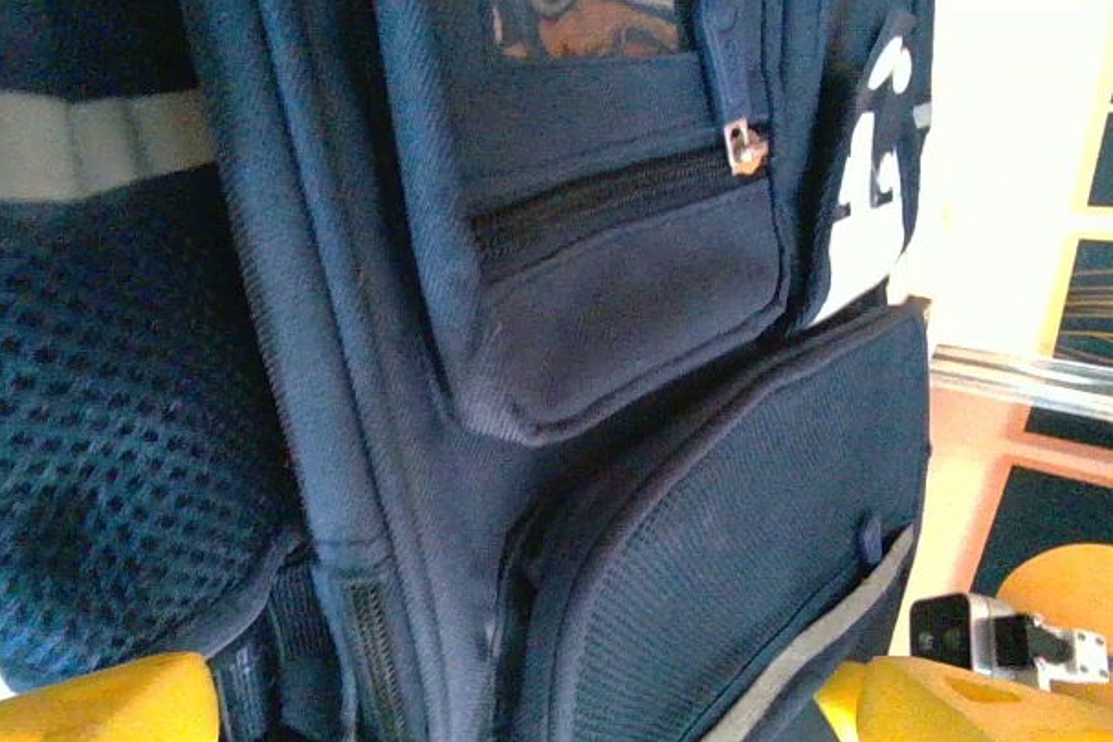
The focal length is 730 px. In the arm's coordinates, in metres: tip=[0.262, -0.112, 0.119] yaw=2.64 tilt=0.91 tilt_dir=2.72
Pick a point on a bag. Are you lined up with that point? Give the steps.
Bag: at (589, 413)
Going straight down, the gripper lands at: (321, 570)
Error right in the image ≈ 0.057 m
Error up in the image ≈ 0.013 m
Image right, in the arm's axes = (cos(yaw), sin(yaw)) = (cos(2.64), sin(2.64)) = (-0.877, 0.481)
Image up, in the arm's axes = (-sin(yaw), cos(yaw)) = (-0.481, -0.877)
Move = error right × image right + error up × image up = 0.057 × (-0.877, 0.481) + 0.013 × (-0.481, -0.877) = (-0.056, 0.016) m
New position = tip + move = (0.262, -0.112) + (-0.056, 0.016) = (0.206, -0.096) m
Distance to move = √((-0.056)² + 0.016²) = 0.058 m
Lined up (within 0.02 m)? 0.058 ≥ 0.02, so no
